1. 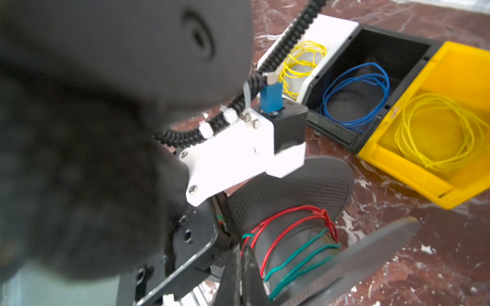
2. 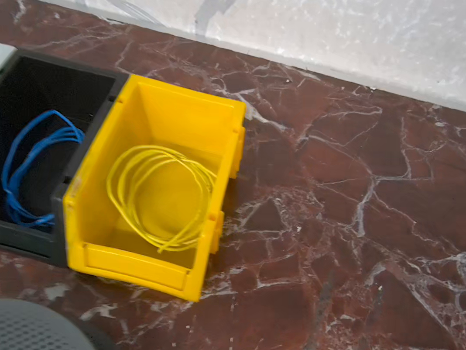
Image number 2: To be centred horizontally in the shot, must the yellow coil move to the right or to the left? Right.
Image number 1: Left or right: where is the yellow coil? Right.
